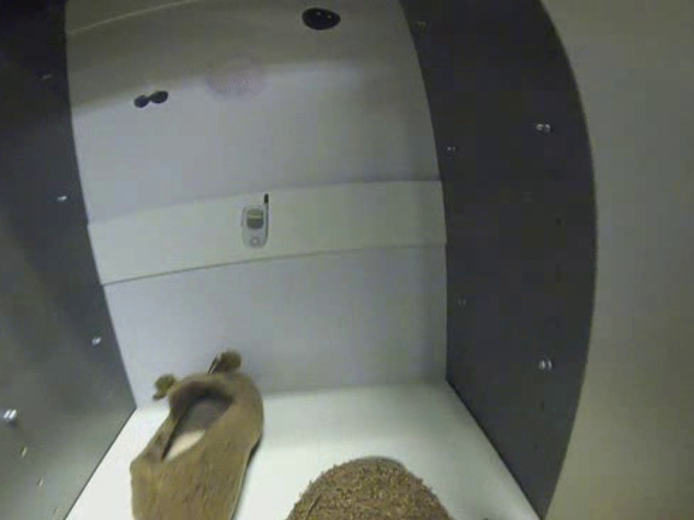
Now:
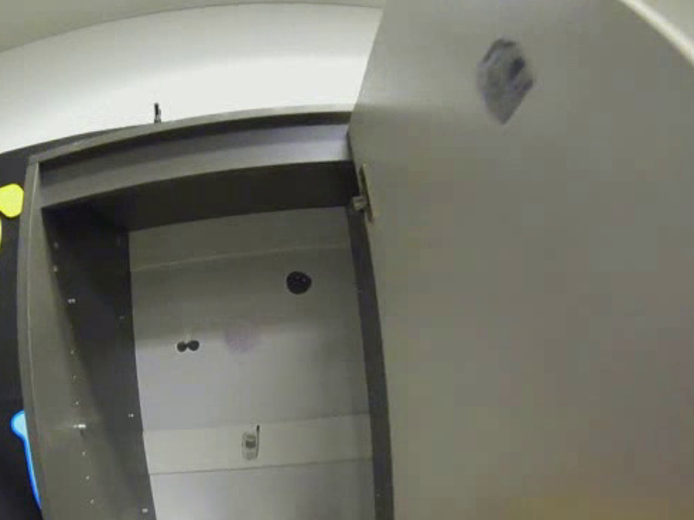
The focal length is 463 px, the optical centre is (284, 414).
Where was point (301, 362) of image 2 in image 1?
[330, 109]
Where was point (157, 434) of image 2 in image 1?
[111, 224]
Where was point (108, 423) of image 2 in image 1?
[14, 213]
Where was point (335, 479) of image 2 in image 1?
[392, 275]
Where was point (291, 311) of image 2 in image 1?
[311, 50]
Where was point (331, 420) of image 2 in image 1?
[380, 189]
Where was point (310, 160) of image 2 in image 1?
out of view
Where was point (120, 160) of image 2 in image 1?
out of view
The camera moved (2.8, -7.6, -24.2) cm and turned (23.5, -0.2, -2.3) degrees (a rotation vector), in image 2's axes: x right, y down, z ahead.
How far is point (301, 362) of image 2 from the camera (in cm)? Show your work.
Same point in image 1: (330, 109)
Lens distortion: too large to triangulate
Depth ~ 68.2 cm
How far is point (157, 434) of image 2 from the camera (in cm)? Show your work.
Same point in image 1: (111, 224)
Lens distortion: too large to triangulate
Depth ~ 70.1 cm
